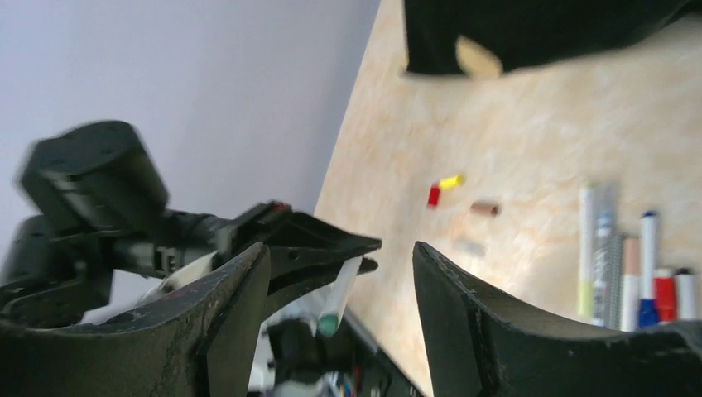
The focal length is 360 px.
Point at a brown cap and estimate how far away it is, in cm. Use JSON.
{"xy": [632, 248], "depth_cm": 29.7}
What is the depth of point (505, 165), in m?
0.414
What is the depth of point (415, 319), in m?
0.490
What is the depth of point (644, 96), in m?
0.313
